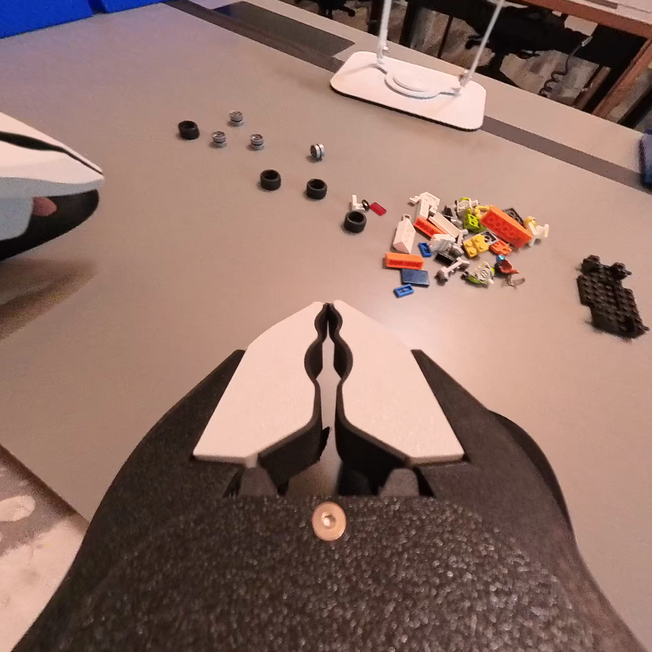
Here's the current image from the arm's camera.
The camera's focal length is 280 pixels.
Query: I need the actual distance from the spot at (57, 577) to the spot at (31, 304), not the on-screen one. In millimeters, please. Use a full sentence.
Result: The direct distance between the spot at (57, 577) and the spot at (31, 304) works out to 172 mm.
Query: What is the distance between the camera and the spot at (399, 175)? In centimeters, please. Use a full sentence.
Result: Measured from the camera, the spot at (399, 175) is 32.1 cm away.
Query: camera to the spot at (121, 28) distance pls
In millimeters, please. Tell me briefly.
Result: The spot at (121, 28) sits 430 mm from the camera.
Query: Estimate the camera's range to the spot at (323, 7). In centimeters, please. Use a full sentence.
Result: Looking through the camera, the spot at (323, 7) is about 176.2 cm away.
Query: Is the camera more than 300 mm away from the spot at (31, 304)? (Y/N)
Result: N
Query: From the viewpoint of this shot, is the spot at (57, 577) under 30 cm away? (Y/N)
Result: Y
